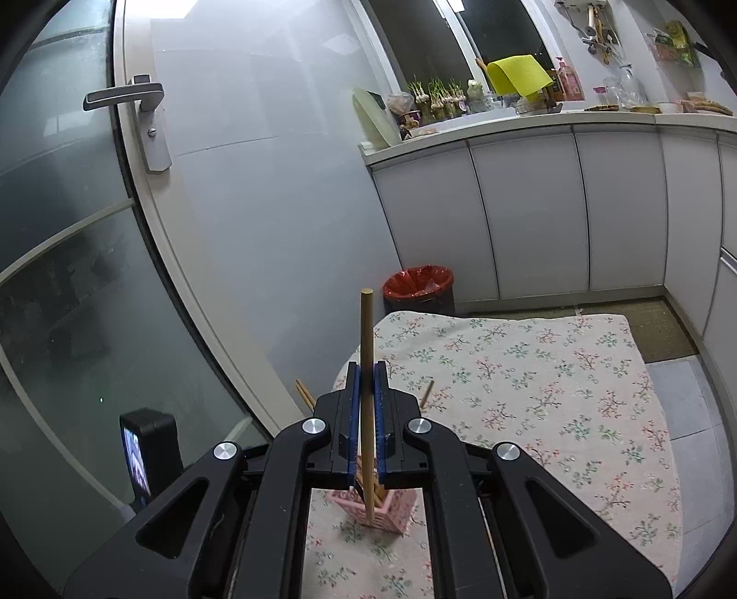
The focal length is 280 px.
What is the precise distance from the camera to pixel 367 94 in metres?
1.047

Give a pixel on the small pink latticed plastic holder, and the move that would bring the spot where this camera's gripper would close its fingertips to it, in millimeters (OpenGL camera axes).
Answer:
[394, 512], offset (29, -208, -133)

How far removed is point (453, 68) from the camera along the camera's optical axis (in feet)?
3.726

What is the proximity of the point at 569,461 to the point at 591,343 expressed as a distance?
25.6cm

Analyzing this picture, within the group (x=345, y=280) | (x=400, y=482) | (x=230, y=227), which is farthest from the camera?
(x=345, y=280)

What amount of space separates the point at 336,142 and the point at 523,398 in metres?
0.914

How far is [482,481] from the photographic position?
2.38 inches

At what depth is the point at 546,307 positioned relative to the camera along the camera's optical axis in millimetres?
999

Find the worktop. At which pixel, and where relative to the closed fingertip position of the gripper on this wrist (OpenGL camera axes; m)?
[530,383], offset (0.279, -0.105, -0.290)

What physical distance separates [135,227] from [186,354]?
18.6 centimetres

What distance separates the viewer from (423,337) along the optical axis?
2.038ft

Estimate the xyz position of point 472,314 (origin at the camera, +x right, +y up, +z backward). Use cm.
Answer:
(45.0, -5.9, -116.7)

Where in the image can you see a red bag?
(418,288)

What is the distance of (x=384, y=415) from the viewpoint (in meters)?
0.084

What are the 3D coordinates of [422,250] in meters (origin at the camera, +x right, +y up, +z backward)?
(0.220, 0.206, -1.129)

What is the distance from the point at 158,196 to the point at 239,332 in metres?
0.229

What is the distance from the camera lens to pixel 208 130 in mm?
455

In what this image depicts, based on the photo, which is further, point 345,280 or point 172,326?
point 345,280

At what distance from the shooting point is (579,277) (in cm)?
88.1

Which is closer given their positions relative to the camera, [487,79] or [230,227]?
[230,227]
